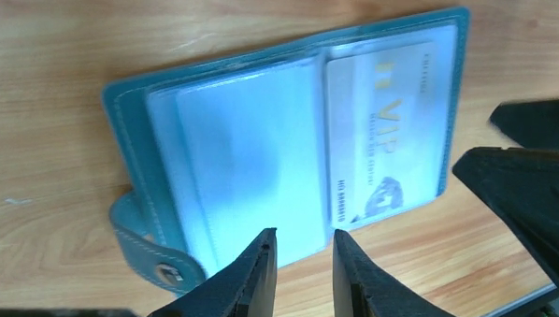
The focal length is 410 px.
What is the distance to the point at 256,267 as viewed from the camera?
4.01 inches

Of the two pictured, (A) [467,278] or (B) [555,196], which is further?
(A) [467,278]

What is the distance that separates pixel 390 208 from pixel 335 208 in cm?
3.6

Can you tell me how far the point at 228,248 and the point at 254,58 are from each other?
0.079 meters

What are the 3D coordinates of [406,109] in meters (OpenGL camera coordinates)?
(0.059, 0.022, -0.185)

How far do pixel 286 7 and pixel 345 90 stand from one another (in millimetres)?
40

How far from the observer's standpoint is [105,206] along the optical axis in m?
0.153

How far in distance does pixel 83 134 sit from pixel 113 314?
12.0cm

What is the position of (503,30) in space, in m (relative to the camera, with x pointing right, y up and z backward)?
(0.117, 0.067, -0.207)

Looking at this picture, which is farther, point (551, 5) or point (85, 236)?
point (551, 5)

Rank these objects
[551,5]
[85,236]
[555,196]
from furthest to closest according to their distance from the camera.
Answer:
[551,5] > [85,236] > [555,196]

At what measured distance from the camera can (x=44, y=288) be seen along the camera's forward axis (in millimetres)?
156

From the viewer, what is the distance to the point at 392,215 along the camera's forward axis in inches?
8.43

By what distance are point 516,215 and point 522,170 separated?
20 mm

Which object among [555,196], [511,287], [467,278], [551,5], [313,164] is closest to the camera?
[555,196]

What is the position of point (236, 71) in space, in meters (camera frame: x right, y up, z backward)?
(-0.015, 0.030, -0.147)

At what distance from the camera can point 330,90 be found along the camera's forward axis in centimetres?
16.5

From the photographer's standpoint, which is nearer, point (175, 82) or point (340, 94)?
point (175, 82)

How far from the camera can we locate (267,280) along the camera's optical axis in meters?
0.106

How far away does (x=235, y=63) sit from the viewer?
149 mm

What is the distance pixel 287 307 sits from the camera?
0.739 feet

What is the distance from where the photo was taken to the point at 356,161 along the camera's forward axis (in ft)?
0.612

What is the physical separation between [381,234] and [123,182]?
14.9cm
